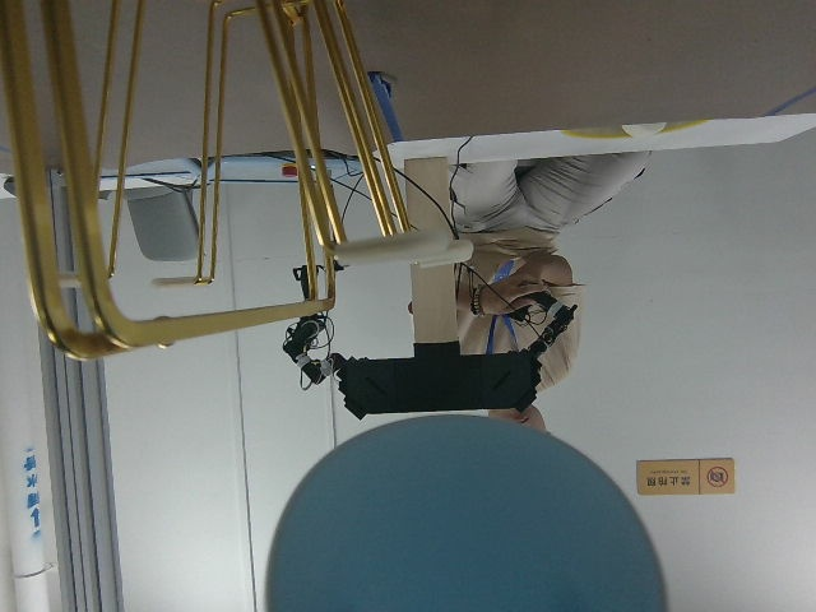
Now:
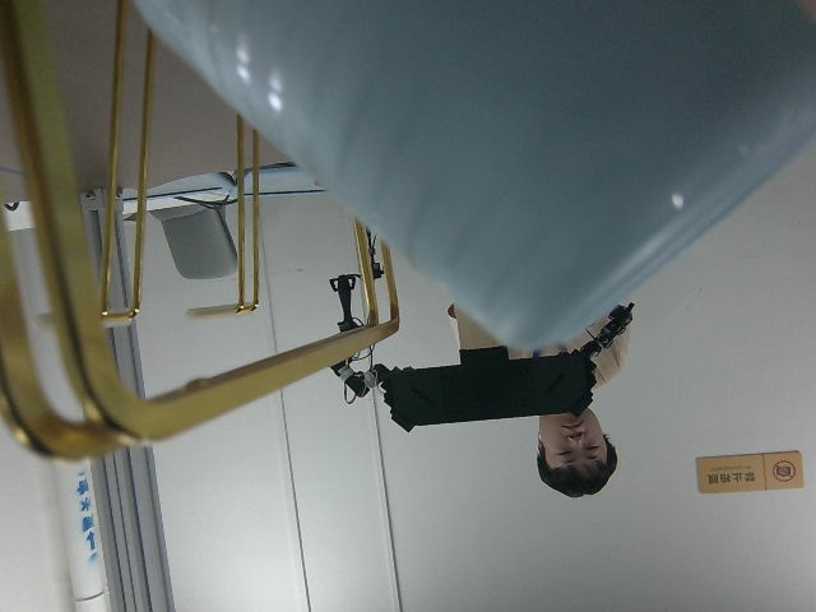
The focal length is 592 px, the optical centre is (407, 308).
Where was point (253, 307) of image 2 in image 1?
[209, 281]
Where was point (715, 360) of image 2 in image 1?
[660, 368]
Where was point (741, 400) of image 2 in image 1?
[681, 408]
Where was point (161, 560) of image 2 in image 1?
[110, 523]
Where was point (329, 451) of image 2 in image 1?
[283, 440]
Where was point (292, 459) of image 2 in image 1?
[246, 446]
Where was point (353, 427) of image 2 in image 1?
[309, 417]
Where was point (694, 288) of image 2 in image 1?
[644, 299]
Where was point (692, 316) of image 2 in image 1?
[641, 326]
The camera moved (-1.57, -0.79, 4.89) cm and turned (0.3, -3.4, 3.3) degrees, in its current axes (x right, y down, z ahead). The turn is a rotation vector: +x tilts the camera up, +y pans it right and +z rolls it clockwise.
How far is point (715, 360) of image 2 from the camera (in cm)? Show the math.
In image 1: (660, 368)
Lens distortion: small
Corrected for the turn = (660, 368) rotated by (-0.3, 3.4, -3.3) degrees = (706, 357)
Parallax in x = 706 - 715 = -9 px, too small to triangulate
Depth ~ 236.8 cm
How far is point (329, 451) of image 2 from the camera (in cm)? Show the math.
In image 1: (283, 440)
Lens distortion: small
Corrected for the turn = (283, 440) rotated by (-0.3, 3.4, -3.3) degrees = (327, 448)
Parallax in y = 448 - 451 = -3 px, too small to triangulate
Depth ~ 263.3 cm
